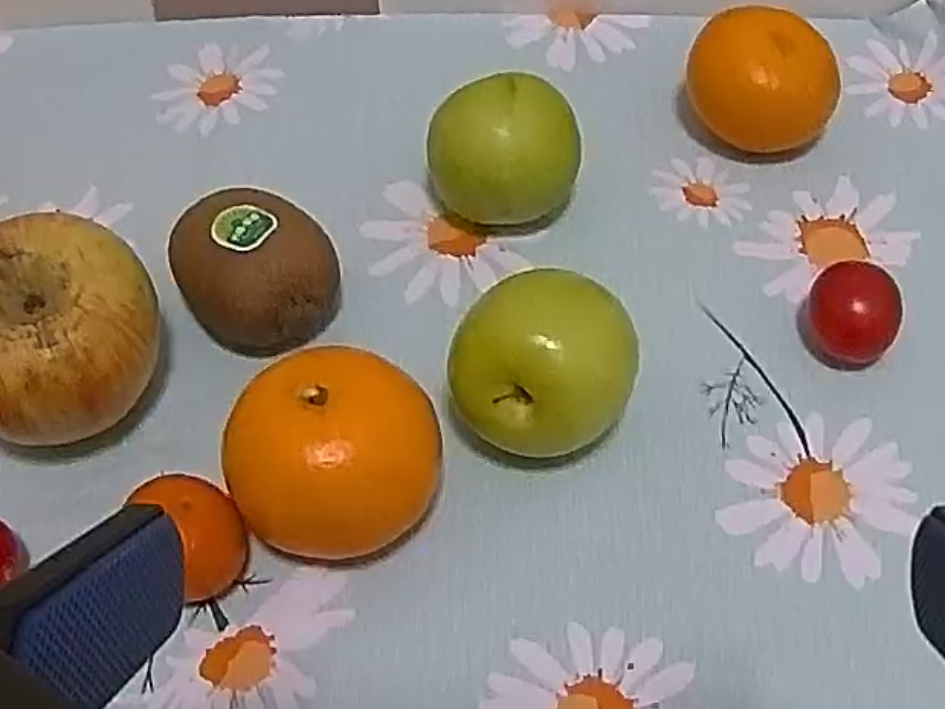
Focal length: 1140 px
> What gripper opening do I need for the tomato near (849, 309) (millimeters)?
32
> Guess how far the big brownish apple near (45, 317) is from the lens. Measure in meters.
0.307
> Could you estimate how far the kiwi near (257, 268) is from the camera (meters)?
0.348
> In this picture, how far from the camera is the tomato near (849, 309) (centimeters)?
35.0
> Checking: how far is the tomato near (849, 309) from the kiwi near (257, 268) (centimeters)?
18.6
